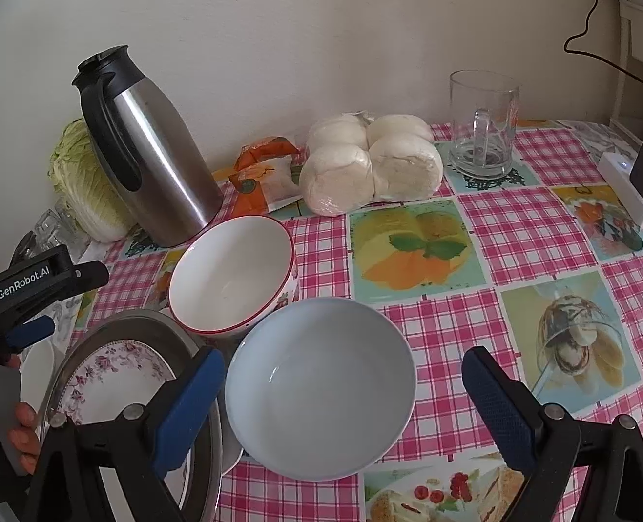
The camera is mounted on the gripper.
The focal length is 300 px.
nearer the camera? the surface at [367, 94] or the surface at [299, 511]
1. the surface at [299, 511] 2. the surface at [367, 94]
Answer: 1.
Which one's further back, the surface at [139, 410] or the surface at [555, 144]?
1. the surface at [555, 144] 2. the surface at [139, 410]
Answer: 1.
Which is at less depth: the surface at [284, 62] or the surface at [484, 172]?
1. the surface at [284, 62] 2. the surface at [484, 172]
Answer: 2.
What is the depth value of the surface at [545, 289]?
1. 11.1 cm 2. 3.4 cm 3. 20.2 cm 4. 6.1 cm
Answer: 3.
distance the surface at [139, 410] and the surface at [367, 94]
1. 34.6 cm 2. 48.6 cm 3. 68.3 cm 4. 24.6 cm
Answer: 2.
